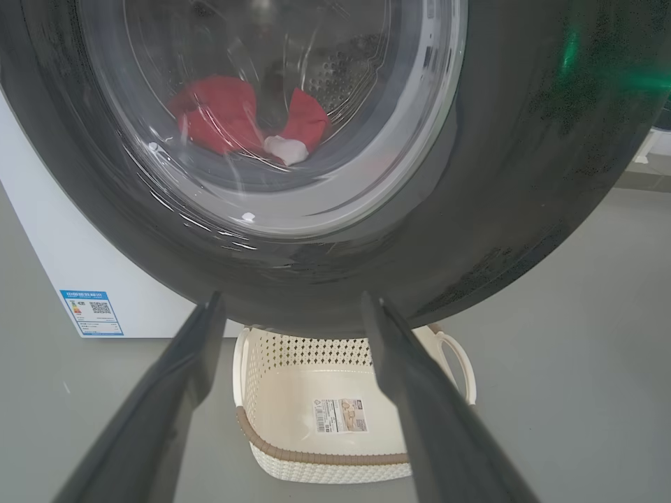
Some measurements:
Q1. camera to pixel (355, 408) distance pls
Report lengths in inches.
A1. 21.7 inches

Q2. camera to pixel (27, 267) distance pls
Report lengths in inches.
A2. 25.5 inches

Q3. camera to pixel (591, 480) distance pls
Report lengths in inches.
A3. 20.9 inches

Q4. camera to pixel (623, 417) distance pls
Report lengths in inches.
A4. 24.9 inches

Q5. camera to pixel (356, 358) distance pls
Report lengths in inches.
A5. 23.7 inches

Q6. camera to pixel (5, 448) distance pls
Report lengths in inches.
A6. 15.7 inches

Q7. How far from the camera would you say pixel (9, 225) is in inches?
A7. 29.0 inches

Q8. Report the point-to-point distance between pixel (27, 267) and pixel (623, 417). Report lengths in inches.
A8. 47.6 inches

